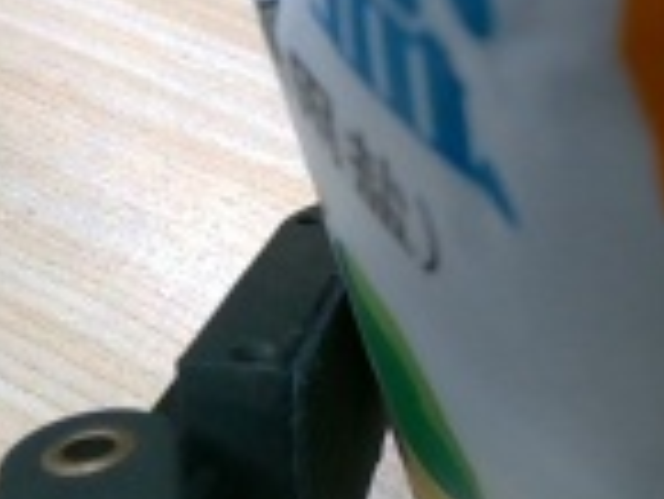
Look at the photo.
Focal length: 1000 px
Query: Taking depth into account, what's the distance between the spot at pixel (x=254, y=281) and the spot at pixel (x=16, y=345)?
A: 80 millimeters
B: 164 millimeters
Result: A
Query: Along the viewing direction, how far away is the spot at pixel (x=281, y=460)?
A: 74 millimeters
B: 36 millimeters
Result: A
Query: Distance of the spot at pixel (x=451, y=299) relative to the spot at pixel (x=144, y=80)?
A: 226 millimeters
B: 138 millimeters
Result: B
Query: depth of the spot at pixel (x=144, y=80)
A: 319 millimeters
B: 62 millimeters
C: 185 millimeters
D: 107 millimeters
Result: C
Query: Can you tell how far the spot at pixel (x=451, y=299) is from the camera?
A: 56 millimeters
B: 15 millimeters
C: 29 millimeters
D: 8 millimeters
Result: A
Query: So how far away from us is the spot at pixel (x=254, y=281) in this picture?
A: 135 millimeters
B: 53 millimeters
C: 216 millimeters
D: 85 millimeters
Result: D
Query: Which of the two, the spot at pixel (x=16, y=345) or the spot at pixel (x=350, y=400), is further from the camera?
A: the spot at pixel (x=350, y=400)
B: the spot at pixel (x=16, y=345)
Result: B
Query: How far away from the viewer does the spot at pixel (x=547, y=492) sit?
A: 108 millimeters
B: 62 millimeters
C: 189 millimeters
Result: B
